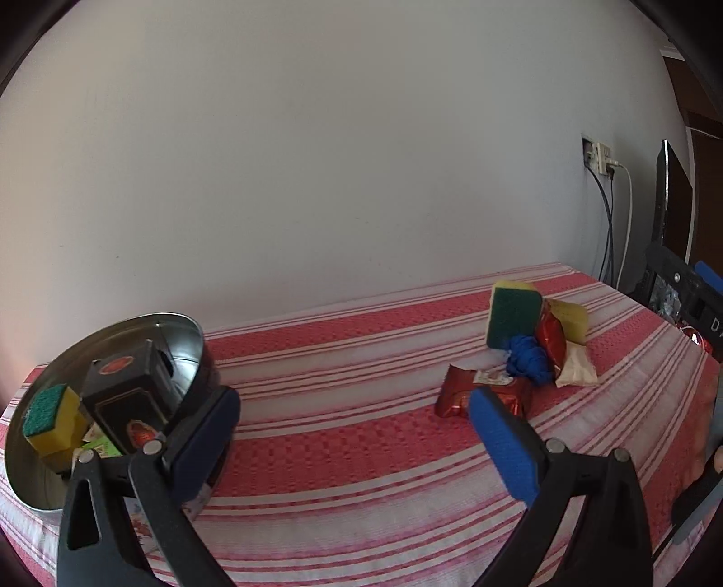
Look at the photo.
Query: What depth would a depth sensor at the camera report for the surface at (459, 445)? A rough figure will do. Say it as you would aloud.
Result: seventeen centimetres
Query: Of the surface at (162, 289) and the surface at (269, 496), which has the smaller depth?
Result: the surface at (269, 496)
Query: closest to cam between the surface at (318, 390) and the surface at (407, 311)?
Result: the surface at (318, 390)
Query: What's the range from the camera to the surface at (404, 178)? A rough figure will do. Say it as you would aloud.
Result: thirty-four centimetres
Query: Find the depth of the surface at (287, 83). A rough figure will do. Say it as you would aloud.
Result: twenty-five centimetres
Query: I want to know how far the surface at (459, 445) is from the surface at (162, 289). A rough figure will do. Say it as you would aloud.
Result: thirty-eight centimetres
